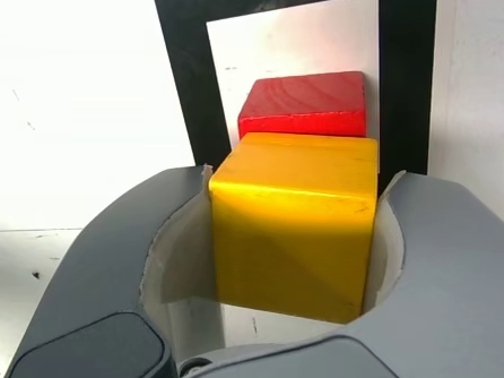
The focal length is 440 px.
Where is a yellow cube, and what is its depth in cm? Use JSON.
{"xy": [292, 195], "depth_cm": 10.3}
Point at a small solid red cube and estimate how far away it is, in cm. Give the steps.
Pixel: (324, 104)
Opposite edges: (244, 105), (364, 104)
Span in the image = √((364 - 244)² + (105 - 104)²) = 120 px
Actual span ≈ 3.8 cm
Distance from the camera = focal length · actual span / span in the image = 440 · 3.8 / 120 = 13.9 cm
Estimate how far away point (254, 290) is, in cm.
11.9
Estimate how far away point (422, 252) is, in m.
0.078
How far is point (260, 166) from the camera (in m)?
0.115
